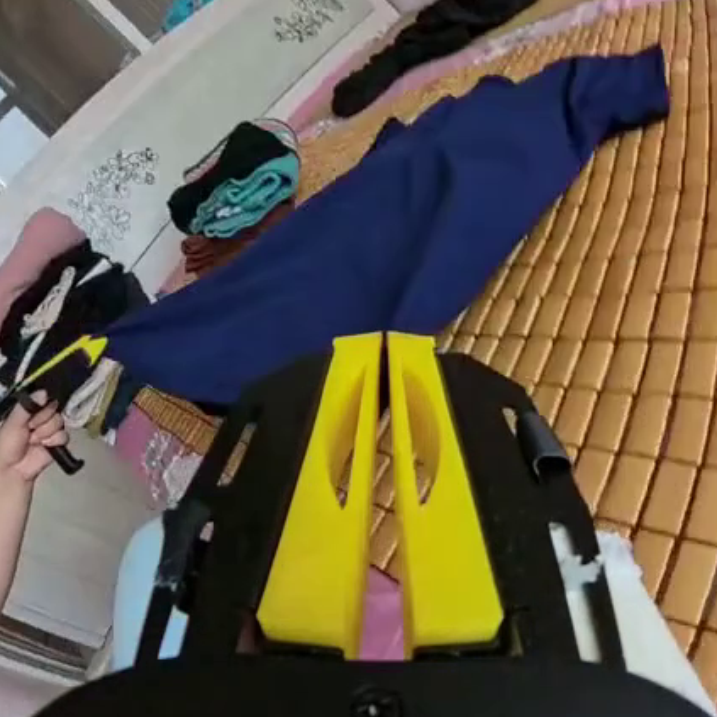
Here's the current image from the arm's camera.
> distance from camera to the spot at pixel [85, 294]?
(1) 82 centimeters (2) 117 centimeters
(1) 82 centimeters
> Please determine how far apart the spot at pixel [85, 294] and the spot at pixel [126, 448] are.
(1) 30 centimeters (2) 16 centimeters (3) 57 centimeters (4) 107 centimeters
(1) 30 centimeters
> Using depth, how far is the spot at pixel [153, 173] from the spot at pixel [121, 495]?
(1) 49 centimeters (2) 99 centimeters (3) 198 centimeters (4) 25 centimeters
(2) 99 centimeters
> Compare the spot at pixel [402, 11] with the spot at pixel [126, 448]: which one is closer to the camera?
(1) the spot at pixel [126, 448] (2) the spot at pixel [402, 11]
(1) the spot at pixel [126, 448]
